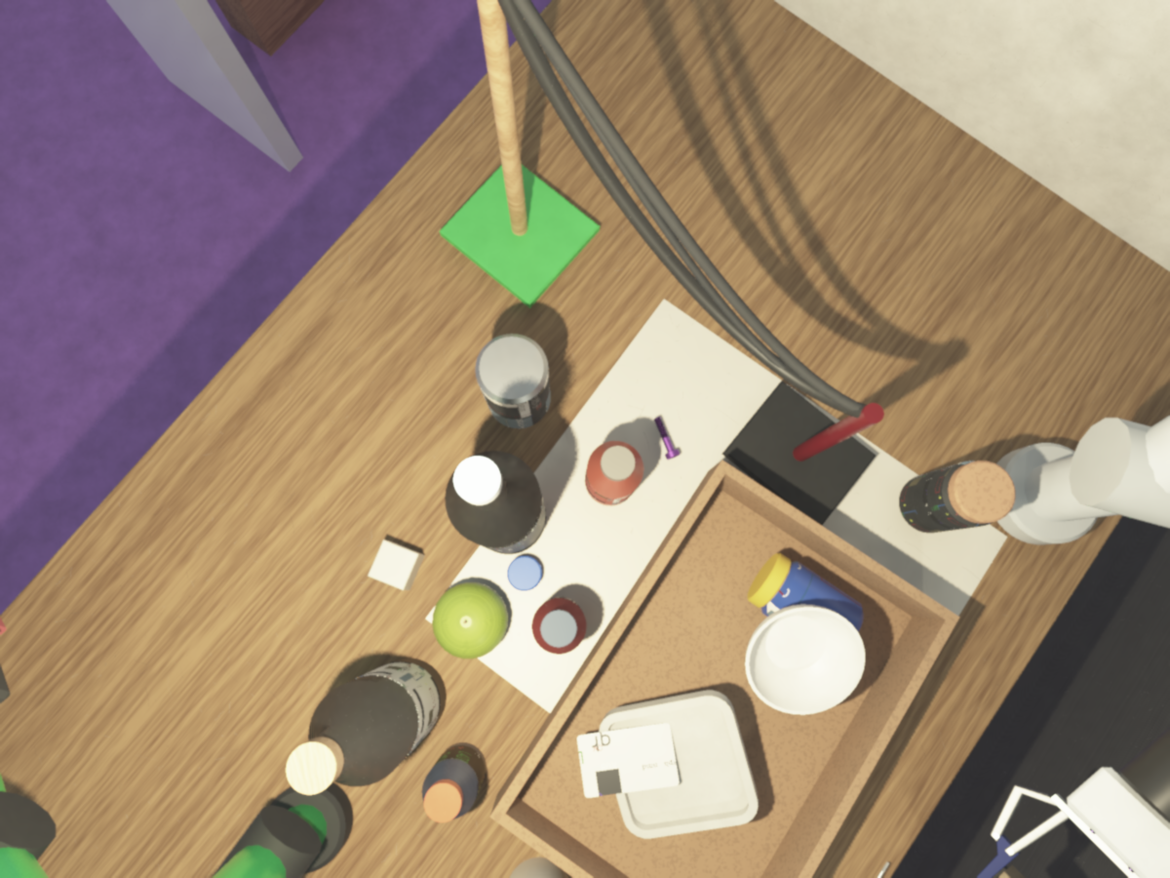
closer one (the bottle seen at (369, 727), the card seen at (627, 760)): the bottle
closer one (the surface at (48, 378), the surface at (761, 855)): the surface at (761, 855)
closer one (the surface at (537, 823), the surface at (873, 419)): the surface at (873, 419)
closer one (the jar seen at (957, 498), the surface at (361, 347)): the jar seen at (957, 498)
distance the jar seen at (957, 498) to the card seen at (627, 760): 378 millimetres
